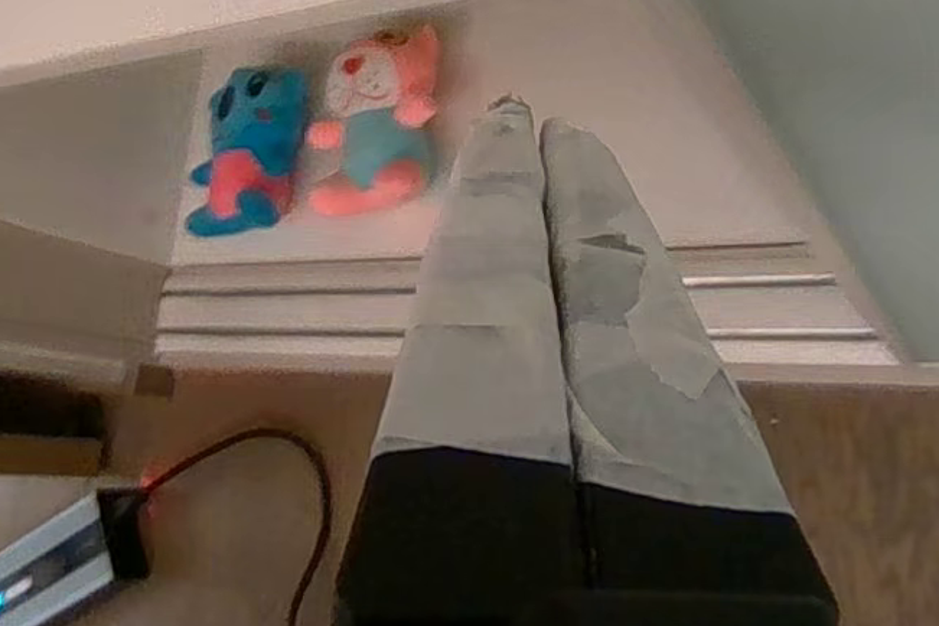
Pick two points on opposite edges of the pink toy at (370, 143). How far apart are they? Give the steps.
Real span ≈ 16.9 cm
Opposite edges: (367, 211), (376, 34)
Span in the image = √((376 − 367)² + (211 − 34)²) = 177 px
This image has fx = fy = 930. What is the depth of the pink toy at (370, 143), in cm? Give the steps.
Distance = focal length × real span / span in the image = 930 × 16.9 / 177 = 88.8 cm
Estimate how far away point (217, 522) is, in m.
1.014
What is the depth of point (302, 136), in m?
0.954
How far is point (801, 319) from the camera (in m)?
0.729
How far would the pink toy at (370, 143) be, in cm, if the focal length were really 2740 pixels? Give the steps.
Distance = focal length × real span / span in the image = 2740 × 16.9 / 177 = 261.6 cm
